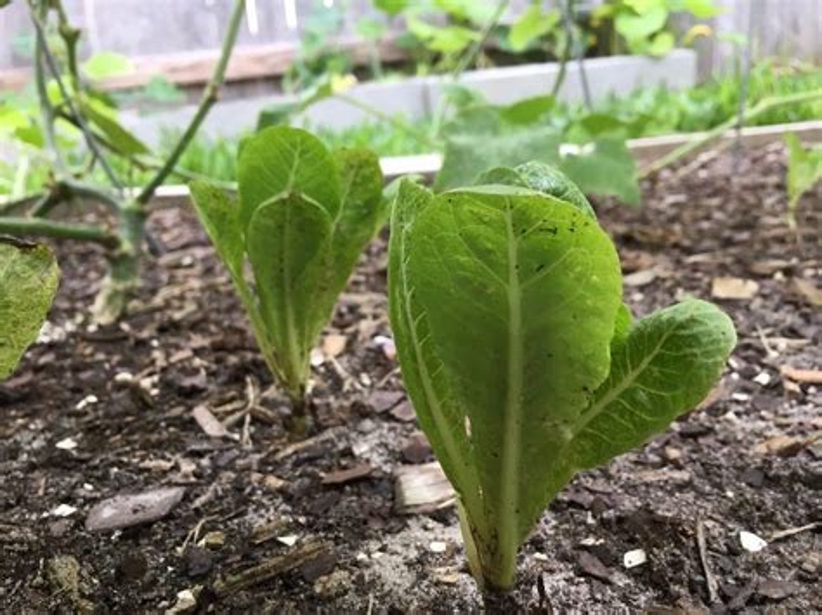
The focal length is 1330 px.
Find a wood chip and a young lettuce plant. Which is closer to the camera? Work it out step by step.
Wood chip: pixel (269, 569), depth ≈ 44.0 cm
Young lettuce plant: pixel (531, 350), depth ≈ 37.5 cm
Compare the depths: 37.5 < 44.0
Closer: young lettuce plant
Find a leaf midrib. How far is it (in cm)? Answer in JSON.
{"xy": [512, 397], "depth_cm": 38.3}
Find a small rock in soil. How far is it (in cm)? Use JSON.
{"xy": [132, 510], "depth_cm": 47.6}
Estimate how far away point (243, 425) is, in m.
0.55
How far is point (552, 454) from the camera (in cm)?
39.1
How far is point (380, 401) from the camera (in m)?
0.56
